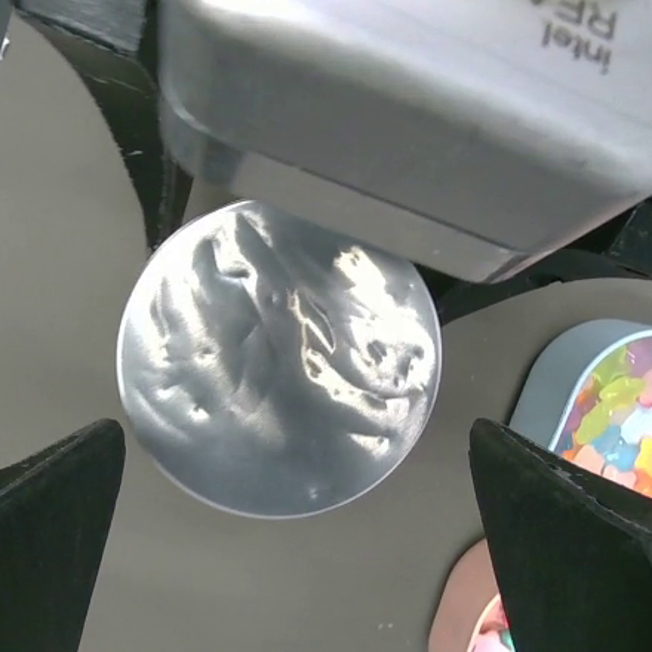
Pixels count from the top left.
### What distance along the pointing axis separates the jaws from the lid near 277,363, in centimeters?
1.0 centimetres

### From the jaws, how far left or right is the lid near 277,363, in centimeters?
Left by 0.4 centimetres

